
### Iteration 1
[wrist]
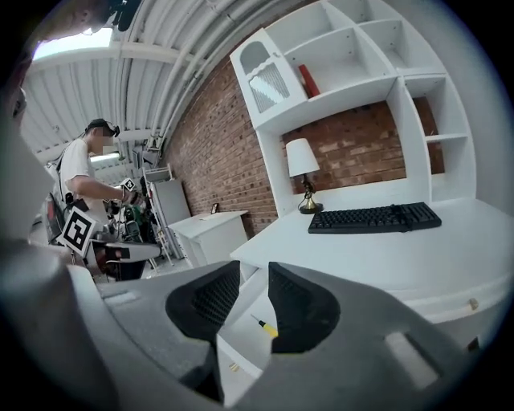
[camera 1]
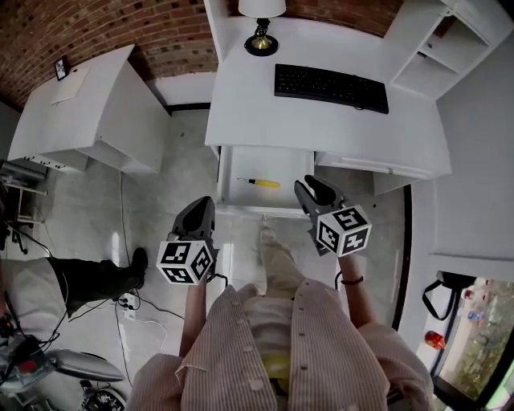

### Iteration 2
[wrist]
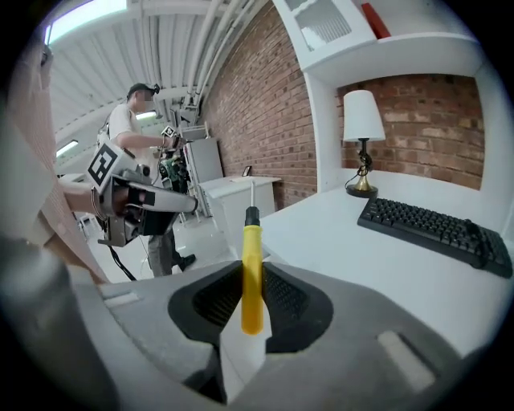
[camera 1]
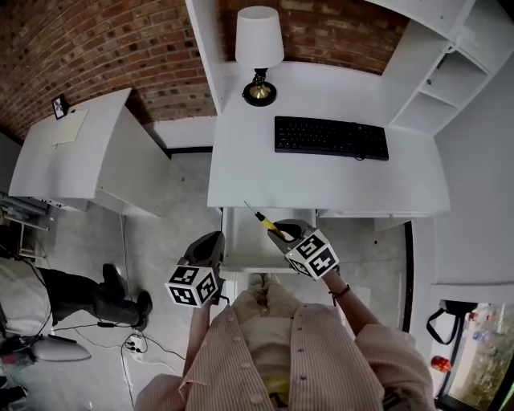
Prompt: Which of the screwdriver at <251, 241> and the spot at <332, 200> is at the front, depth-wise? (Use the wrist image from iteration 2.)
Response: screwdriver at <251, 241>

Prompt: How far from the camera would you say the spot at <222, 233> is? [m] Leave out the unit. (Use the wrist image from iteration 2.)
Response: 1.70

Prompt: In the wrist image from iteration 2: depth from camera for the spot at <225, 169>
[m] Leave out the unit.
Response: 2.26

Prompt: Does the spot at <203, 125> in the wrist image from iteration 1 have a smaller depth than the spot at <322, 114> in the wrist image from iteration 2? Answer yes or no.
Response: no

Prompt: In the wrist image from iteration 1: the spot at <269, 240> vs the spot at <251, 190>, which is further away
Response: spot at <251, 190>

